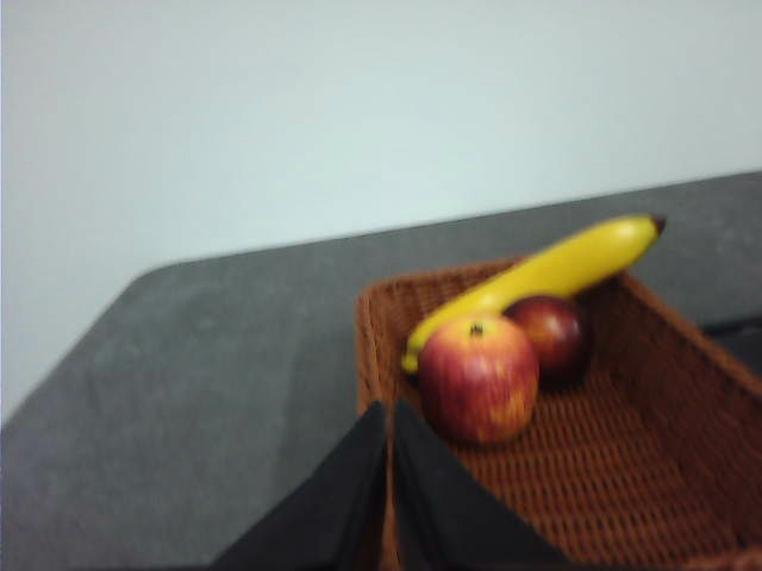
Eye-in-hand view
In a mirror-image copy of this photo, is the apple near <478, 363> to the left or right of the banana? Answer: Right.
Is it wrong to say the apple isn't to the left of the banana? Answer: Yes.
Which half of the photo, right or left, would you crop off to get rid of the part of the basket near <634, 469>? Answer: Right.
